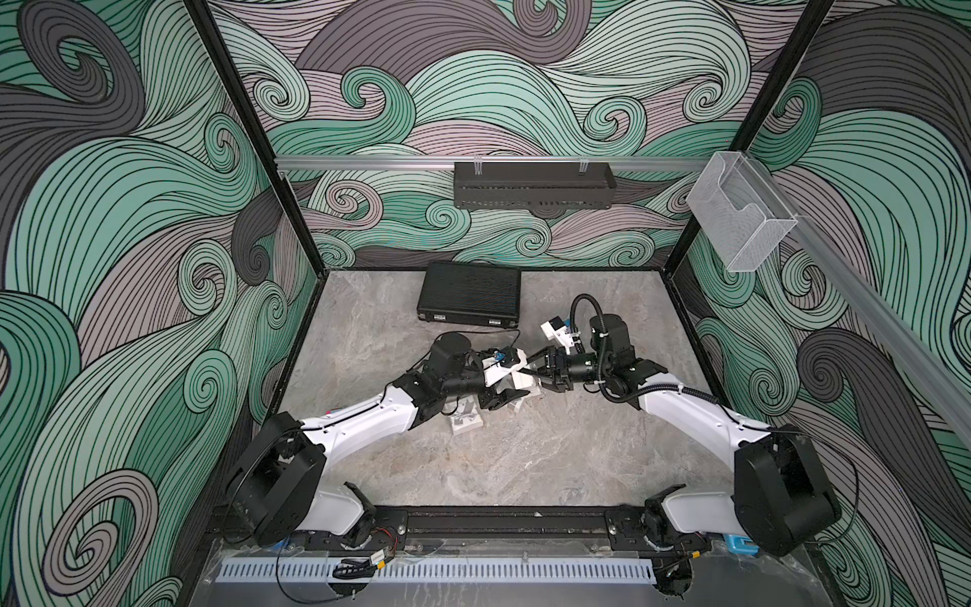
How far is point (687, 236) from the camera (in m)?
1.147
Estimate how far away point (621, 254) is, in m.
1.247
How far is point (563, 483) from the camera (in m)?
0.810
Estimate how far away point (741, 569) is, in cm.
70.7
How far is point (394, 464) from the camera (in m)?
0.839
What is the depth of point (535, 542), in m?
0.735
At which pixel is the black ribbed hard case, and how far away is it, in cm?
(475, 293), 116.7 cm
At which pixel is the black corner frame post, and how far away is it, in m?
(316, 265), 1.237 m
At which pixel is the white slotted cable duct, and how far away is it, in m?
(432, 571), 0.708 m
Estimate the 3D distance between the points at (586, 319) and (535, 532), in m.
0.585
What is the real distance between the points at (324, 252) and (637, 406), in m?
1.043
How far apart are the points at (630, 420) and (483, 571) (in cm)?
47.0
